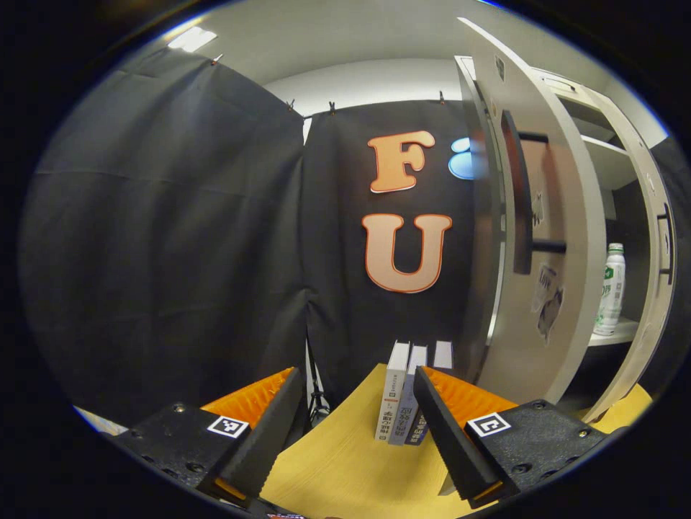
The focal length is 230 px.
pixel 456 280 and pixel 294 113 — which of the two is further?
pixel 294 113

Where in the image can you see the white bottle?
(611, 288)

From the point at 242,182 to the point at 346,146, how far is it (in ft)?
1.714

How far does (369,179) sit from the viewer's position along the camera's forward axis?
0.892 metres

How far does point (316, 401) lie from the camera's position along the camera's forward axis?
0.947 m

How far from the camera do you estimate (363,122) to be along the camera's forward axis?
92.6 centimetres

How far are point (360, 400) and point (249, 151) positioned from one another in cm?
100.0

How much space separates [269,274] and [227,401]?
0.737 metres

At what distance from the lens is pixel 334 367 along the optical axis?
0.930 metres

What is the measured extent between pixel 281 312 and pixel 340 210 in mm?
526

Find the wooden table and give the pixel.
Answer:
(346, 468)

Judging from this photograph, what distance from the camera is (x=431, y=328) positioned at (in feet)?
2.560

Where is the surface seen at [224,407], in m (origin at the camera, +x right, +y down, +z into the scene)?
(-0.064, 0.085, 0.082)

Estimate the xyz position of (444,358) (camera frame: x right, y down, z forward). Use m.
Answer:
(0.187, 0.216, 0.373)

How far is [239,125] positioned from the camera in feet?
2.117

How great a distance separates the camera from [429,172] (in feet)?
2.572

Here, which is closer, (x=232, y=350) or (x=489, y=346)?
(x=489, y=346)

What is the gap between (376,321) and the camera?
2.874 feet

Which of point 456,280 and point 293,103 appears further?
point 293,103
